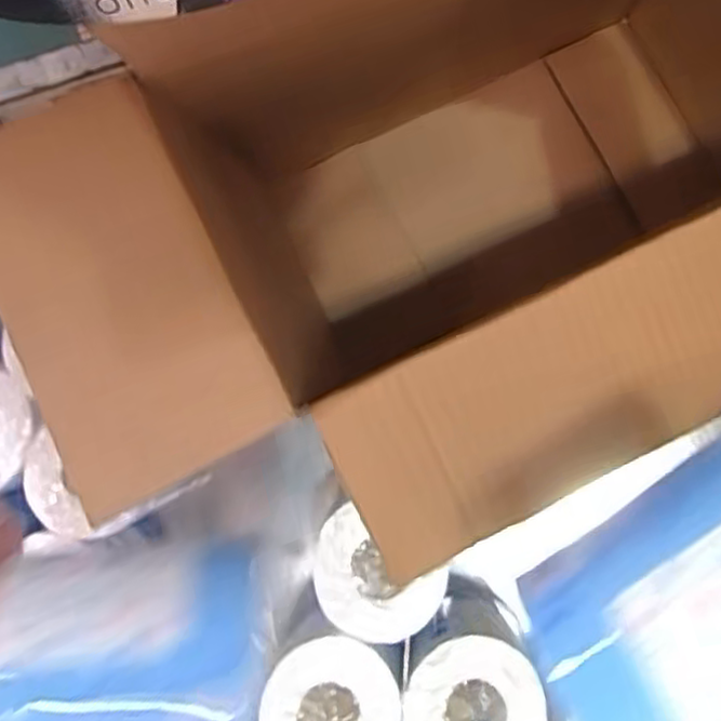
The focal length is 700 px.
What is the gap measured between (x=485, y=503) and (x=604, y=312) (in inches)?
4.35

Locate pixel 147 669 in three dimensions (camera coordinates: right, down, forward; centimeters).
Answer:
(-7.8, 11.1, 31.2)

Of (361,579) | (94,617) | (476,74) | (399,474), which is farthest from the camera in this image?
(476,74)

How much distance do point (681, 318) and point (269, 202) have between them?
1.316 feet

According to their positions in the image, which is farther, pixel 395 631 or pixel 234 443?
pixel 395 631

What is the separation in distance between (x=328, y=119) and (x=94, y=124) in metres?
0.311

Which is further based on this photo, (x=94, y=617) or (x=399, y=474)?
(x=399, y=474)

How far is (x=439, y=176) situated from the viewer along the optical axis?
652 millimetres

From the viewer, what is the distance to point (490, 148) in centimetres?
64.7

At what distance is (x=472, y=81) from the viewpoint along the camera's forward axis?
63.7cm

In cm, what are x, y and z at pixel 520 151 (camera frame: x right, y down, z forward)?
(15.6, -20.3, 64.4)

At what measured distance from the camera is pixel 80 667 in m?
0.312

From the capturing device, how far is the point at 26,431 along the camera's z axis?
22.98 inches

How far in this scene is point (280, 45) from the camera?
1.854 ft

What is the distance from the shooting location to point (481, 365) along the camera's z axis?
347 mm

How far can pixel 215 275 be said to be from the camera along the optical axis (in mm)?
346

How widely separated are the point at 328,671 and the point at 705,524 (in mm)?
373

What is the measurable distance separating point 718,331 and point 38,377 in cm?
33.0

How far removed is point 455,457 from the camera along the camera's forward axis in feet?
1.178

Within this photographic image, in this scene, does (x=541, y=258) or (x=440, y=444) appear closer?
(x=440, y=444)

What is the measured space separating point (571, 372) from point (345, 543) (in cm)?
26.9

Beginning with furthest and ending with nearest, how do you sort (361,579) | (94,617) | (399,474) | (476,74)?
(476,74)
(361,579)
(399,474)
(94,617)

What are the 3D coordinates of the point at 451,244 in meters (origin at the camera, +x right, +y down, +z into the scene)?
(0.087, -0.111, 0.651)
